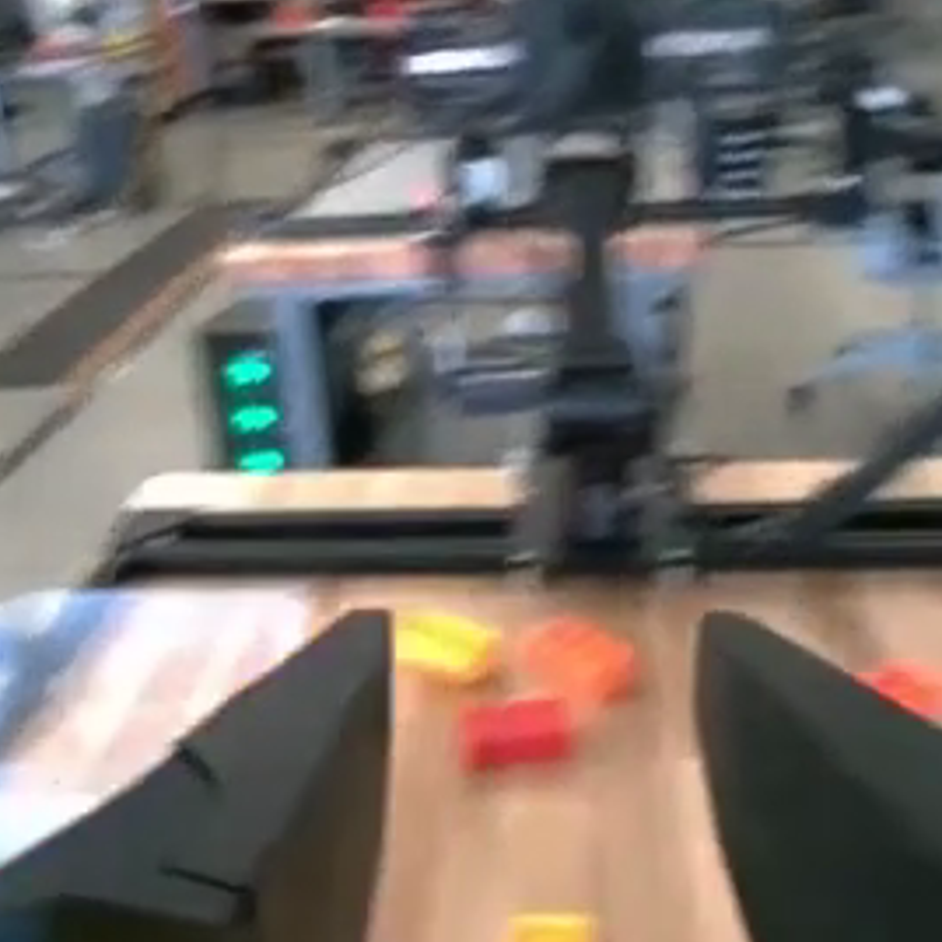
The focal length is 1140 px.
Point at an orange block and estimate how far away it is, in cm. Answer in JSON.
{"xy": [572, 653], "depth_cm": 69.7}
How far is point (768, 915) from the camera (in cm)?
8.9
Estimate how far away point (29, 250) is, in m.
5.27
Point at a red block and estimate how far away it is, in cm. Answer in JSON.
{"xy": [516, 730], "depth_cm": 63.1}
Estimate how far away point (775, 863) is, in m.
0.09
